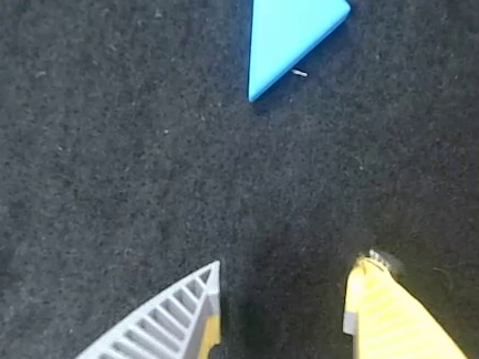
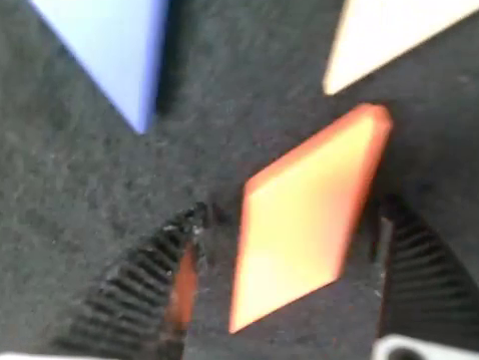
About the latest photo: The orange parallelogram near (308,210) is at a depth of 11 centimetres.
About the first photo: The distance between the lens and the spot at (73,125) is 14 centimetres.
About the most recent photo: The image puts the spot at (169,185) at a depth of 12 centimetres.
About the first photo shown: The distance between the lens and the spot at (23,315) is 14 centimetres.
